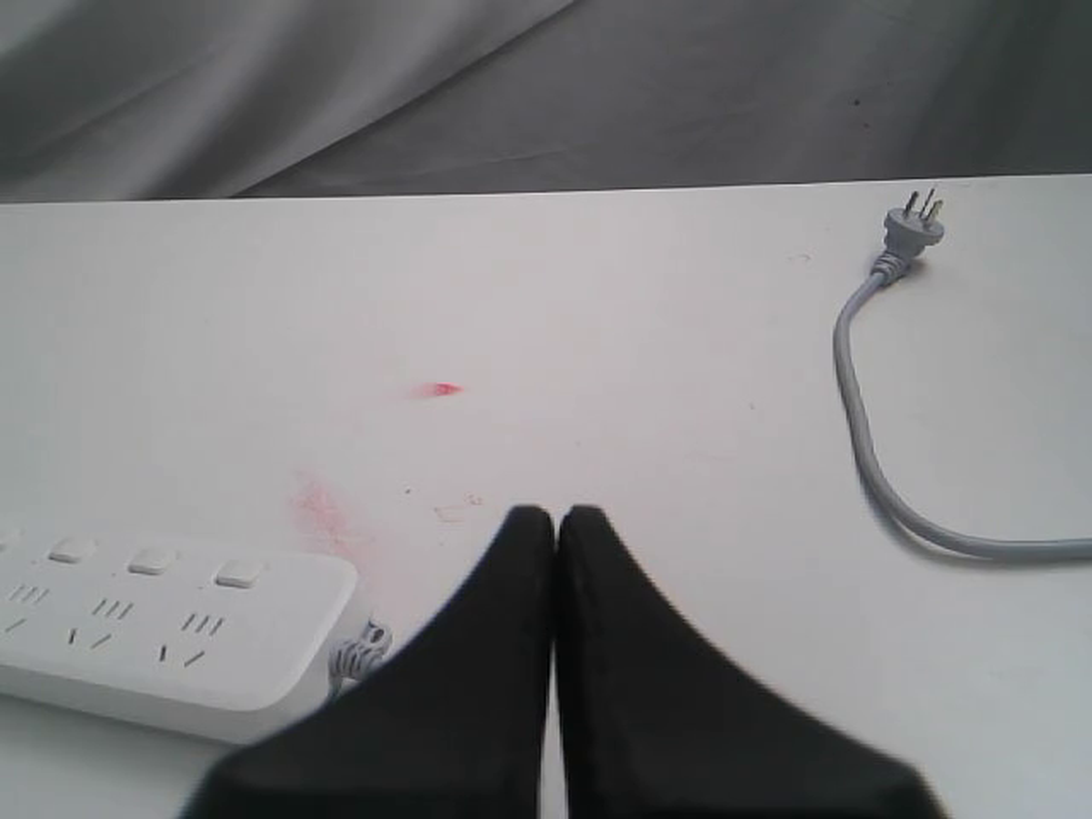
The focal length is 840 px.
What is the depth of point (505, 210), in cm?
69.6
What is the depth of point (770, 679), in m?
0.305
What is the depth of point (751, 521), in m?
0.371
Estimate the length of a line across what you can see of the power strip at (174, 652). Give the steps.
Actual size ≈ 7.8 cm
Opposite edges: (166, 727), (188, 540)
Size in pixels = √((188 − 166)² + (727 − 540)²) = 188 px
